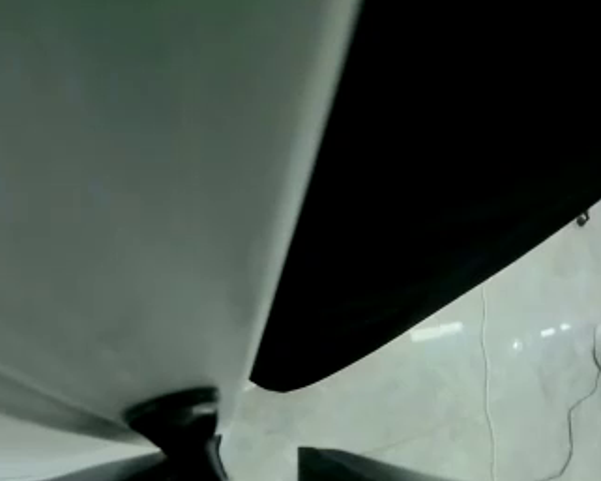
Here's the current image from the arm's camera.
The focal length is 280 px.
1. I'm trying to figure out how much farther back the point at (317, 412) is than the point at (236, 461). Any idea (cm)? No need to be exact. Number only.
10
2. Quick one: depth of the point at (313, 407) (cm)? No need to be exact. Number only.
55
3. Which one's further back, the point at (366, 382) or the point at (483, 349)?
point at (483, 349)
4. How far does the camera sit from the point at (422, 423) (cm)? No need to be exact. Number only.
57
5. Looking at this photo, what's the depth of the point at (321, 425) (cm)? No need to be exact. Number only.
52
6. So how far is the point at (366, 382) from the point at (317, 412) (cm)? No need to be exact. Number only.
14
